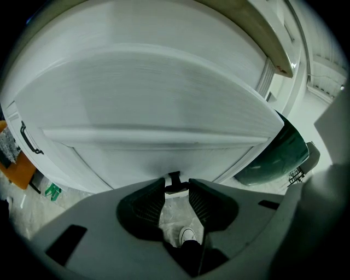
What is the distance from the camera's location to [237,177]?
728 mm

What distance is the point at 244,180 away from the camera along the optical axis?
0.679m
